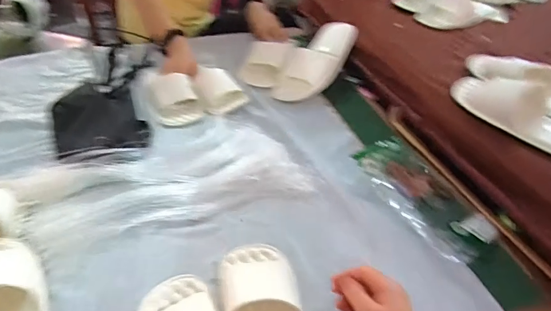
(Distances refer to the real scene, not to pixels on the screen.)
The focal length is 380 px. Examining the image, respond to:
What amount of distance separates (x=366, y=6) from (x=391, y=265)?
72.5 centimetres

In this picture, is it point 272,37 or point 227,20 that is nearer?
point 272,37

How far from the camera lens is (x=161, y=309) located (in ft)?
1.54

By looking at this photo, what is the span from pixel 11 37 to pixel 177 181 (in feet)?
2.90

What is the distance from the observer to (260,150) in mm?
685

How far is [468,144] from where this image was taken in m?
0.64

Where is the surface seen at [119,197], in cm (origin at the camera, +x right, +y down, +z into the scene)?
(-24.8, 6.6, 60.9)

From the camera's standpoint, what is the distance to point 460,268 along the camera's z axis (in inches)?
20.63

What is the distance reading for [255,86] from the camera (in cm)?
85.2

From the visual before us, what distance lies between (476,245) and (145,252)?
0.49m

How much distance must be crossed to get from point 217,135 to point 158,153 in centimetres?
11.1

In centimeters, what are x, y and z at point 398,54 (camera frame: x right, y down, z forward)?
(27.2, -22.3, 84.4)

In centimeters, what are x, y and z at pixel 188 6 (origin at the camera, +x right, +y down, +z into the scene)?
(-28.4, -48.4, 124.8)

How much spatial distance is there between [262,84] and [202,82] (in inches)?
5.12

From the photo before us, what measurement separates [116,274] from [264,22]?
0.76 m

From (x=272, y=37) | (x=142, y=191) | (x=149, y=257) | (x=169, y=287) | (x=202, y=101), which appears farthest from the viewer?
(x=272, y=37)

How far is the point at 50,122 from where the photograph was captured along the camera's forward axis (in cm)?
73.1

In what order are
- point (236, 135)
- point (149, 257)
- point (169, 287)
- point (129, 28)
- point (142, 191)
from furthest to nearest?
1. point (129, 28)
2. point (236, 135)
3. point (142, 191)
4. point (149, 257)
5. point (169, 287)

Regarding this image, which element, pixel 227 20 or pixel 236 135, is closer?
pixel 236 135

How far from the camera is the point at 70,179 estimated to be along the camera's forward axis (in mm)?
623

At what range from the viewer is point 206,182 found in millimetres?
644

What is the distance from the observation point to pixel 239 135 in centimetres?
72.1

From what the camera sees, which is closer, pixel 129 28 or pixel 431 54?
pixel 431 54
